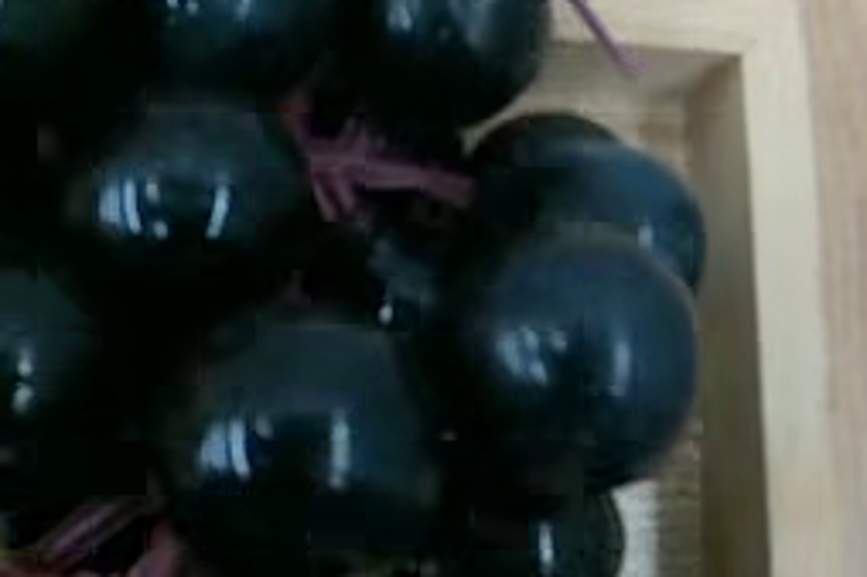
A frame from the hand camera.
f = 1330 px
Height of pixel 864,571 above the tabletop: 0.0 centimeters
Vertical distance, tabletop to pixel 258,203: 5.7 centimeters
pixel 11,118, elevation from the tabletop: 5.3 centimeters
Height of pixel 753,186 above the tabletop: 2.2 centimeters
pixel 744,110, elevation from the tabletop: 2.2 centimeters
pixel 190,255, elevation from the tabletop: 5.7 centimeters
